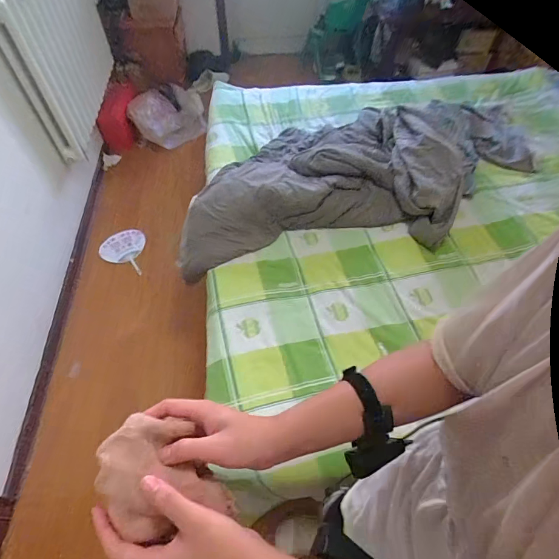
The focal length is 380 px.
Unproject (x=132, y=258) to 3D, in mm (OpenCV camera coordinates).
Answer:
(-792, -113, 2022)

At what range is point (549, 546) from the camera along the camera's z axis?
272mm

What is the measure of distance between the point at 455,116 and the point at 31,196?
1826 millimetres

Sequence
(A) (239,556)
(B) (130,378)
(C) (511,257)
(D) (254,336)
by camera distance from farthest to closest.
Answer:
(B) (130,378) → (C) (511,257) → (D) (254,336) → (A) (239,556)

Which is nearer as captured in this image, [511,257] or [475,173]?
[511,257]

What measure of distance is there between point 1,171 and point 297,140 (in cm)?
124.2

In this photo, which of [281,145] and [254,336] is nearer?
[254,336]

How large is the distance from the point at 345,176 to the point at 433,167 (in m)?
0.32

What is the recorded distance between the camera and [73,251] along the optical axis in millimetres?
1842

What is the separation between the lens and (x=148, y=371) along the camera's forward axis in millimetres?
1820

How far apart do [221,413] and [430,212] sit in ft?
3.90

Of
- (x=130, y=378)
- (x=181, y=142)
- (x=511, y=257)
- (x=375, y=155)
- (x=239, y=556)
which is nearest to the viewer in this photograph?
(x=239, y=556)

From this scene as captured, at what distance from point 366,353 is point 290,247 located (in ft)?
1.54

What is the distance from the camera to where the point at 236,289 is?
1232 millimetres

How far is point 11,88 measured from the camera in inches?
57.26

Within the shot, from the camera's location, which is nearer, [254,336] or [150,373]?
[254,336]

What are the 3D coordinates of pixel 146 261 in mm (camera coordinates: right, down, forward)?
(-725, -101, 2043)

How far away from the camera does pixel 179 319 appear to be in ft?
6.77

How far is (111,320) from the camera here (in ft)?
5.98

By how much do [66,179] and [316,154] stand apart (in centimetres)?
120.3

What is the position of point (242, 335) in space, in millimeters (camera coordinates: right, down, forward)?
(-111, 169, 1131)

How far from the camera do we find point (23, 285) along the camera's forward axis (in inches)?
63.77

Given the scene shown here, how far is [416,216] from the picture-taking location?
136.4 centimetres
